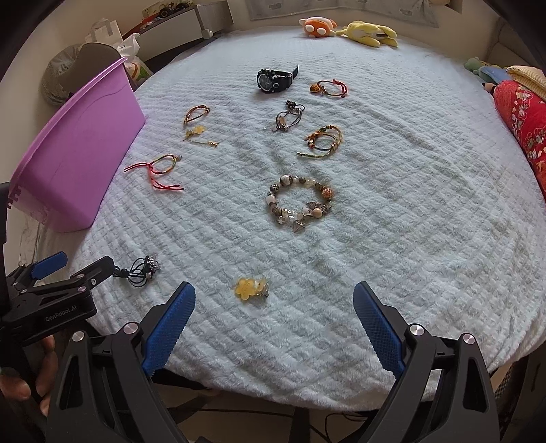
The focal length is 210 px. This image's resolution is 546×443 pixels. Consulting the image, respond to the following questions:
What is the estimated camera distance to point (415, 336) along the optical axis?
0.066 metres

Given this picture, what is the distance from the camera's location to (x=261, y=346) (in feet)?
0.529

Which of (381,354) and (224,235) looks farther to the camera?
(224,235)

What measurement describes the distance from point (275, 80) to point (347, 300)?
383 mm

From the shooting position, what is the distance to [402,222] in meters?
0.190

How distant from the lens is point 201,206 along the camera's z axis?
23.3cm

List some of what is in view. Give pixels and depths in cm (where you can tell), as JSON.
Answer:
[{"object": "red patterned cushion", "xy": [522, 119]}, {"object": "yellow flower charm", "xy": [250, 288], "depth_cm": 18.4}, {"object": "beaded bracelet", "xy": [298, 202]}]

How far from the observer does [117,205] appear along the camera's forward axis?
0.263 meters

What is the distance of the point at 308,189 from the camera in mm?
226

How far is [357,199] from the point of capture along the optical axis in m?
0.208

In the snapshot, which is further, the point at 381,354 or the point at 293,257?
the point at 293,257

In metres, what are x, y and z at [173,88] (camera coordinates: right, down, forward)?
(-0.287, -0.412, 0.443)

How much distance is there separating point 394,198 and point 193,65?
0.775 metres

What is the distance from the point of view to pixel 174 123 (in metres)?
0.345

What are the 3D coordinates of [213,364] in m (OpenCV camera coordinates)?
(-0.056, 0.121, 0.160)

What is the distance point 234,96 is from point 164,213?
0.278 m

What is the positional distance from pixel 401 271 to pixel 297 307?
104mm

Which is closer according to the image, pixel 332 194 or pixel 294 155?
pixel 332 194
